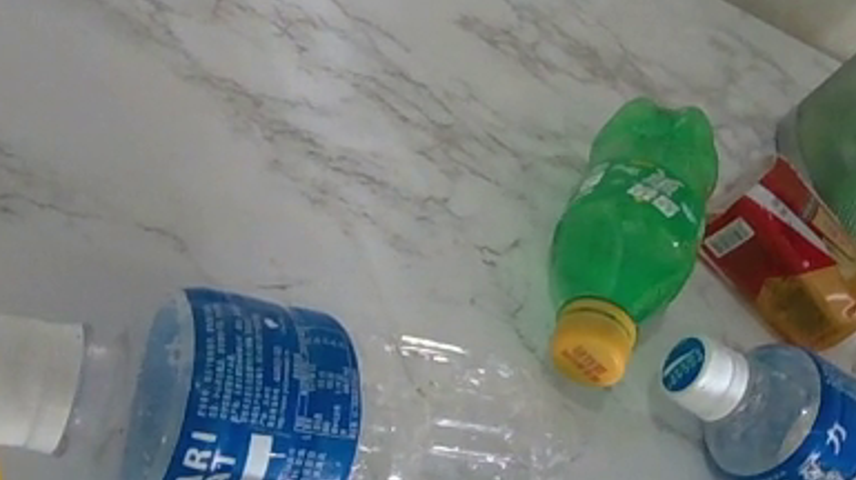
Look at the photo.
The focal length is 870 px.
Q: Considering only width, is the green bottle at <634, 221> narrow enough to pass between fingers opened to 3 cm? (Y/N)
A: N
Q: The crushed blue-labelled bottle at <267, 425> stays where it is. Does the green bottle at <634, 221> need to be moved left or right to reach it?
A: Left
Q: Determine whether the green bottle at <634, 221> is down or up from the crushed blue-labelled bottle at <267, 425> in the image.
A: Up
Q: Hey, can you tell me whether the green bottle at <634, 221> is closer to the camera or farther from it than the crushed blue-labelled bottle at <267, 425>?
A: Farther
